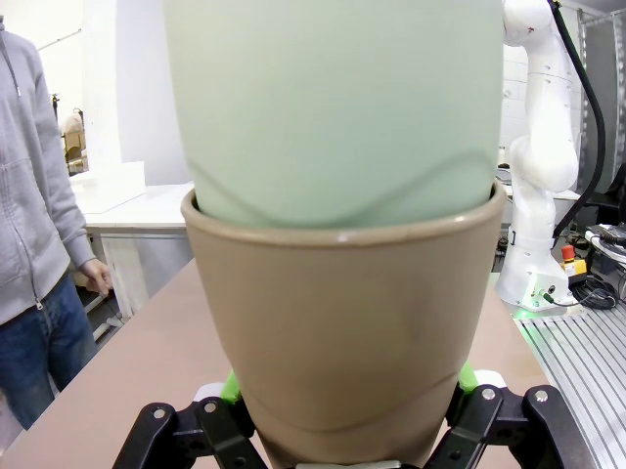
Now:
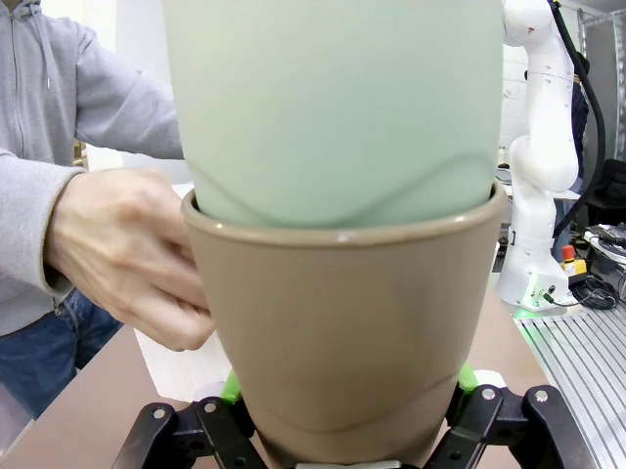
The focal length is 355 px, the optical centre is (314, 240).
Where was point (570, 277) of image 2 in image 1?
[570, 277]
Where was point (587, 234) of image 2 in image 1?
[588, 233]
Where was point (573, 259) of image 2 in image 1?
[573, 259]
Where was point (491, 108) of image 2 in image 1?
[489, 107]
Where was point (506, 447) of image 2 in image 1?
[506, 447]
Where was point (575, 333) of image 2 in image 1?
[575, 333]
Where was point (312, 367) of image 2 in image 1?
[308, 369]
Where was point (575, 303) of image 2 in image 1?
[575, 303]
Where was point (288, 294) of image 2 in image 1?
[283, 295]
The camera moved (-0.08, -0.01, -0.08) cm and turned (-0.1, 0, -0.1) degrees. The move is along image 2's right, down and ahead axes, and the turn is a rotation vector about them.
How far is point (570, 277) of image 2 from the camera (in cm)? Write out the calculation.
Same point in image 1: (570, 277)
Lens distortion: too large to triangulate
Estimated depth ≈ 78.7 cm
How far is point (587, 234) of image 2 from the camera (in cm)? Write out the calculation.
Same point in image 1: (588, 233)
Lens distortion: too large to triangulate
Estimated depth ≈ 95.2 cm
